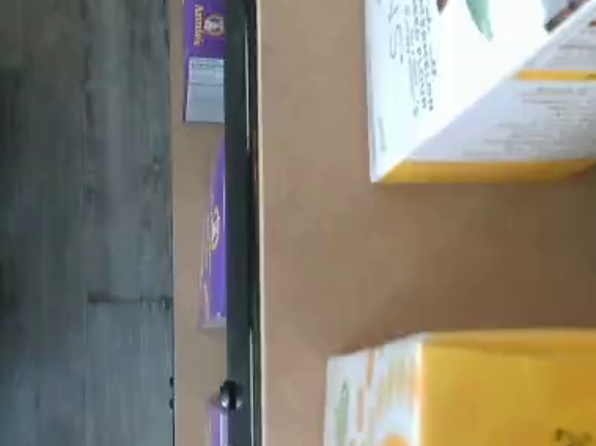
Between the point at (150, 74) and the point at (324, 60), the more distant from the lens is the point at (150, 74).
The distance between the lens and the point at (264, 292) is 24.5 centimeters.
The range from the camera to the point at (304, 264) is 24.7 centimeters.
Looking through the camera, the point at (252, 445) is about 26.2 centimeters away.
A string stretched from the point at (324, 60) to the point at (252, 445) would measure 10.8 centimeters.
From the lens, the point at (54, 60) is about 98.8 centimeters away.
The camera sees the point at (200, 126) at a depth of 92.9 centimeters.
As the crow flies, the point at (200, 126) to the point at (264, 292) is 69.8 centimeters.
